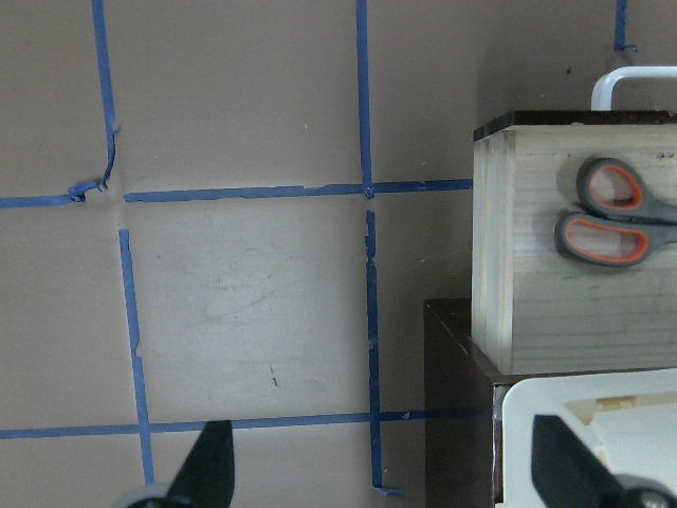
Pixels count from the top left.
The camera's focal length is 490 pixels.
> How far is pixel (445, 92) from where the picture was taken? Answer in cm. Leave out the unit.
46.7
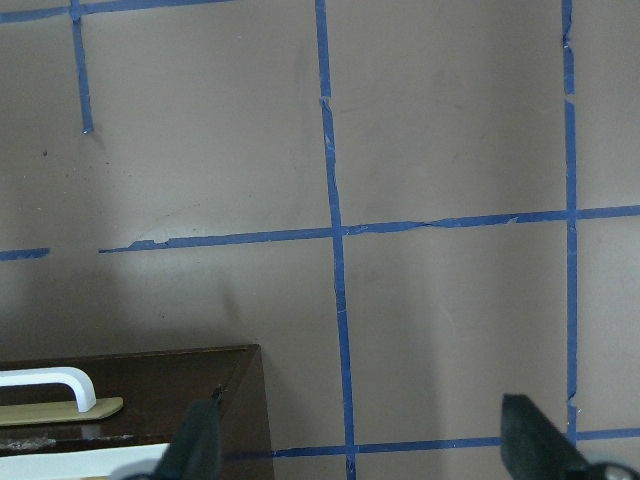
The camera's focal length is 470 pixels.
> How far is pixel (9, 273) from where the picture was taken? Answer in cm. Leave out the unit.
49.4
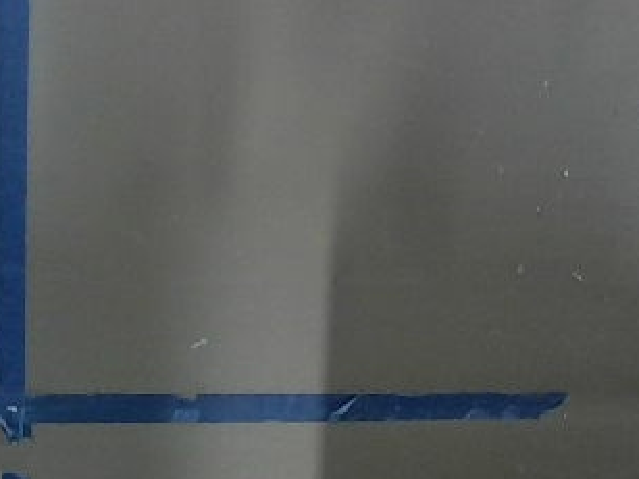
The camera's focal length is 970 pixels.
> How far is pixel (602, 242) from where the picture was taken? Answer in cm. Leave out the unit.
32.4
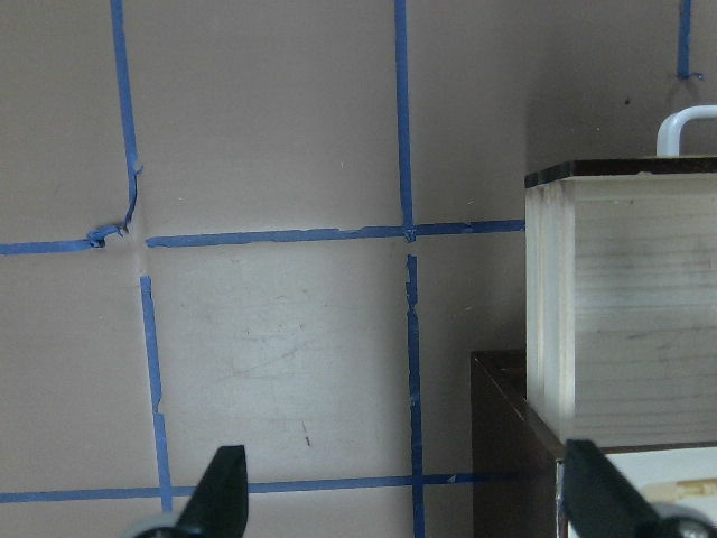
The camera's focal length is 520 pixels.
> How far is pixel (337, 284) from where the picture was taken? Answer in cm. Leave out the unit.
47.2
